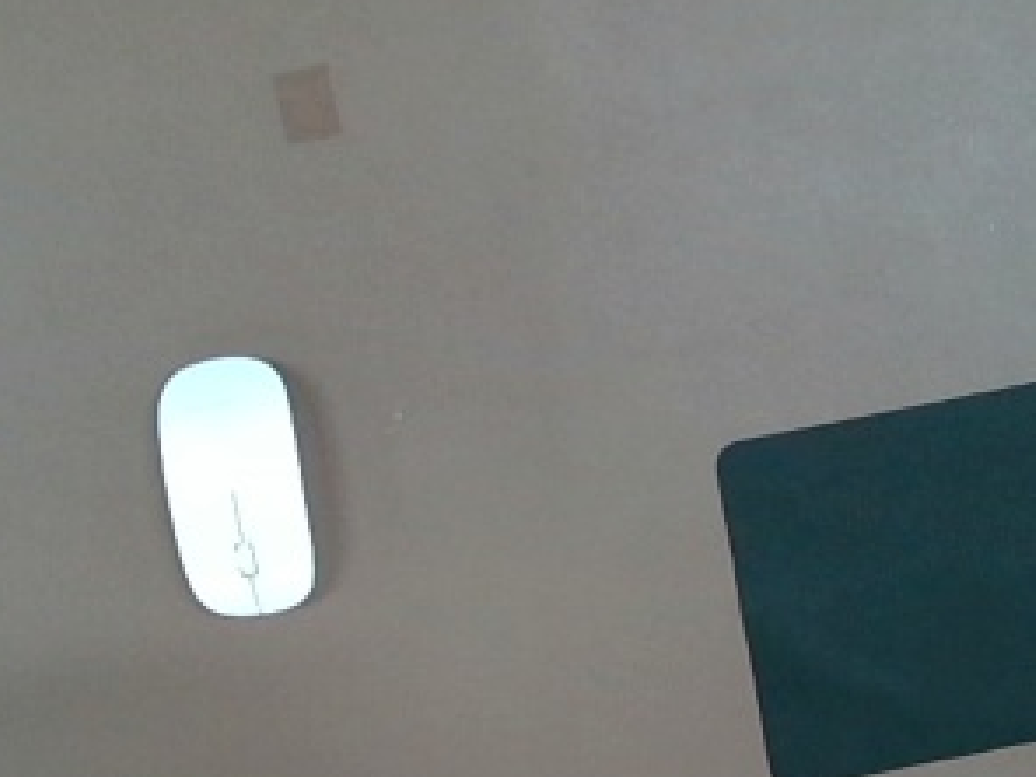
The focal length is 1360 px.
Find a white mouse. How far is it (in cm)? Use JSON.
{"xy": [225, 407], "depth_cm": 57.7}
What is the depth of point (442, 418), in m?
0.595
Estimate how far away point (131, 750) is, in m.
0.613
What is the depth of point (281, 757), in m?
0.615
